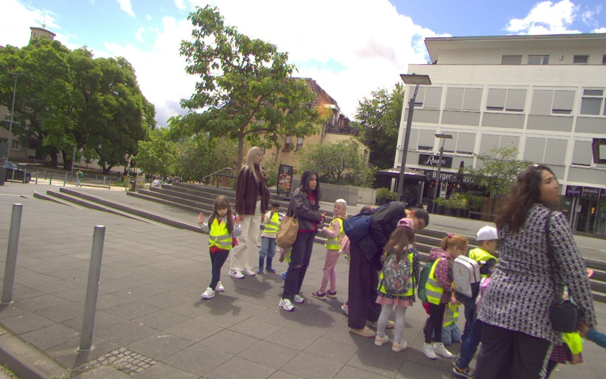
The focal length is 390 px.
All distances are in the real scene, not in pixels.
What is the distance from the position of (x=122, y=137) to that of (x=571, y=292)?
58568 millimetres

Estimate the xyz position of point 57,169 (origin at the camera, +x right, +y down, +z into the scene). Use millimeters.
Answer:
(-35107, -2761, 56604)

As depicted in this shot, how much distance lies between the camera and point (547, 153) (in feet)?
88.6

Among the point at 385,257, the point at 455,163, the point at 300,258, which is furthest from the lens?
the point at 455,163

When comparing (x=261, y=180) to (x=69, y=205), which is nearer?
(x=261, y=180)

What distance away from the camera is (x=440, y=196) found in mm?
30280

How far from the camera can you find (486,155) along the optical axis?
28.7 metres

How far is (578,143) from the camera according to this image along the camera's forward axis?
26.2m

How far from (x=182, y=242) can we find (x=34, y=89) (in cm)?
4838

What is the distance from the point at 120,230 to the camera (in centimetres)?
865

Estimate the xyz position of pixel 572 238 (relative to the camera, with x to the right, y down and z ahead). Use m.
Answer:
(1.45, 0.25, 2.03)

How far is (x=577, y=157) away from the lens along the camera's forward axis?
26237 mm

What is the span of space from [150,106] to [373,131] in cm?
3895

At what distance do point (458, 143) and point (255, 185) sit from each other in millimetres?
27412

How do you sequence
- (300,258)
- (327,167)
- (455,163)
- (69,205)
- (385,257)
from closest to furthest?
(385,257)
(300,258)
(69,205)
(327,167)
(455,163)

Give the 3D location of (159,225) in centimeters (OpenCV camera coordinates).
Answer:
(-373, 91, 1013)

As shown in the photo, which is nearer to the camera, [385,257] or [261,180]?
[385,257]

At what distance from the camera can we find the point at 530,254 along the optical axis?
2.19 meters

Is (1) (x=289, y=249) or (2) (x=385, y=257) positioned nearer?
(2) (x=385, y=257)

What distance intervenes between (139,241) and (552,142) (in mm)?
28647

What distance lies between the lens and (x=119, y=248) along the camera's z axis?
680 cm

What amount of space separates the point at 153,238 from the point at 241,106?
984 centimetres

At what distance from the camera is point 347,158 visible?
28.2 metres
